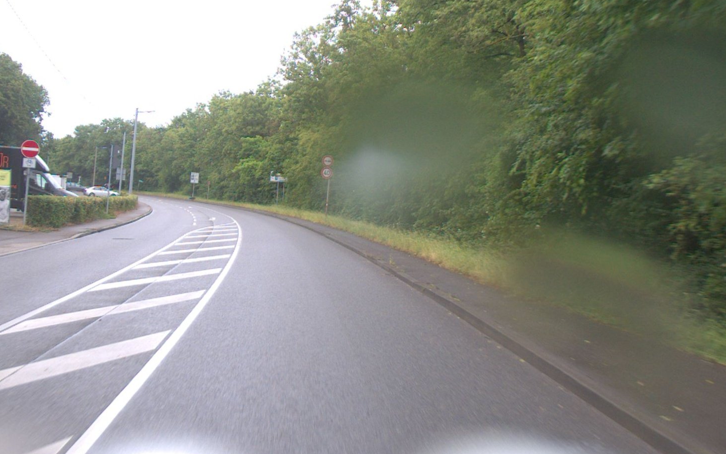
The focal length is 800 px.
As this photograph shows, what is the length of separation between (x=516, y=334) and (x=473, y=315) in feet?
5.47

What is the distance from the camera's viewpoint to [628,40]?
9.98 meters

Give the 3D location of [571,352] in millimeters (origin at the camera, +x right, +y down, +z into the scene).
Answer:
(1983, 1141, 7825)

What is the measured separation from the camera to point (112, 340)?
335 inches

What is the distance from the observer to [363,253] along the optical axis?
22867 mm

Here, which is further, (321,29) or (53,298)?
(321,29)

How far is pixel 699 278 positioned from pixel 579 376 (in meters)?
5.29

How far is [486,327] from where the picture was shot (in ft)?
32.1

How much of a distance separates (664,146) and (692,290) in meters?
2.00

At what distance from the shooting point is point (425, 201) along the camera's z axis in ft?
92.9

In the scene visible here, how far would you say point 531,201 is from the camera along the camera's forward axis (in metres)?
17.6

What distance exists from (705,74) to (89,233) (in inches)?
934

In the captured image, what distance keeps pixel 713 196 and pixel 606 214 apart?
219 inches

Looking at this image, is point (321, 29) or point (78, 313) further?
point (321, 29)

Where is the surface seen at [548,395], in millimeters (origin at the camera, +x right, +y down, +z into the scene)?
(1493, 1289, 6602)

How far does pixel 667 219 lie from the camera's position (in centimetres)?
1223

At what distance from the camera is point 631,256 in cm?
1331

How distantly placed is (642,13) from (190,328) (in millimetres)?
6889

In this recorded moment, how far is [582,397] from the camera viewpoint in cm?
642

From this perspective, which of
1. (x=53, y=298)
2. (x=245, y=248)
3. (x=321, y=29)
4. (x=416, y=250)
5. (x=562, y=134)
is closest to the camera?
(x=53, y=298)

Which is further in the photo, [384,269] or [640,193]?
[384,269]

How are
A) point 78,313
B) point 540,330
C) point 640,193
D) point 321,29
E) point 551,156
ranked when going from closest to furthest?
1. point 540,330
2. point 78,313
3. point 640,193
4. point 551,156
5. point 321,29

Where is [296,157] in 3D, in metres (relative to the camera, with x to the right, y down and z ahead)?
(-5.40, -5.37, 65.40)
